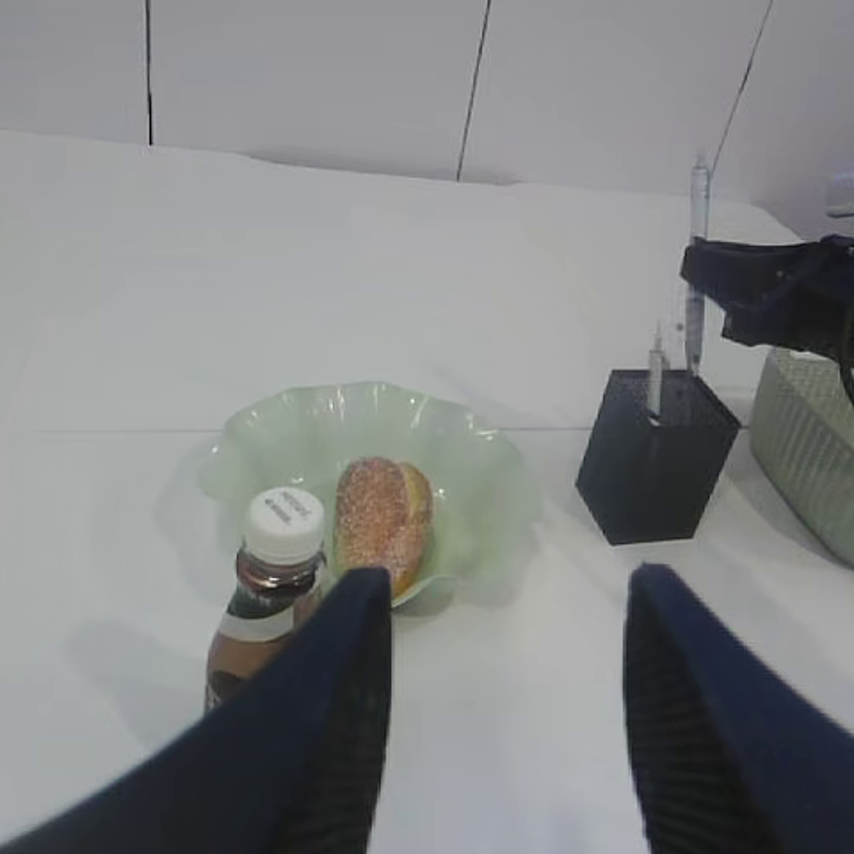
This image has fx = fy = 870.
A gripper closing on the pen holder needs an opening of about 95 mm.
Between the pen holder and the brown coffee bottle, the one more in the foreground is the brown coffee bottle.
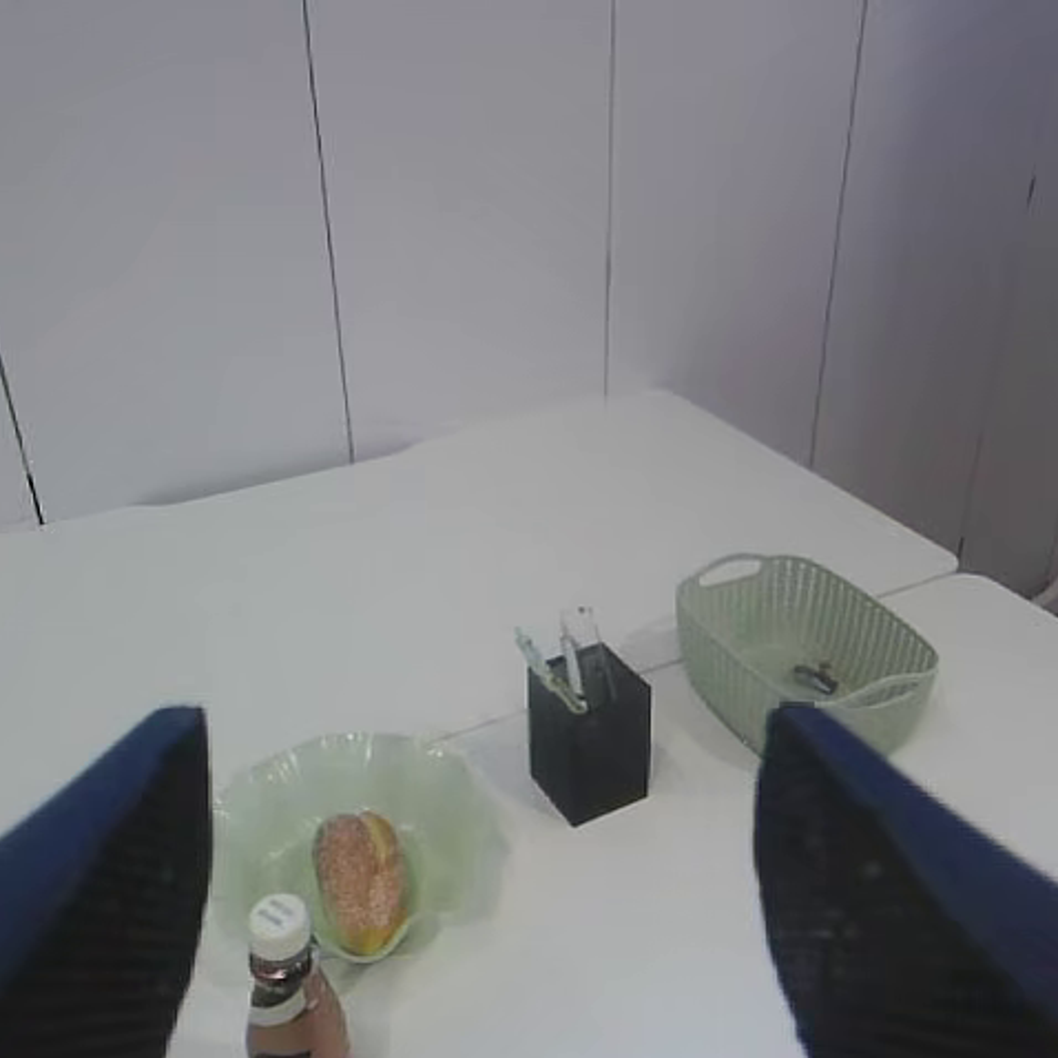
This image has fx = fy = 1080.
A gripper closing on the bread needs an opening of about 57 mm.
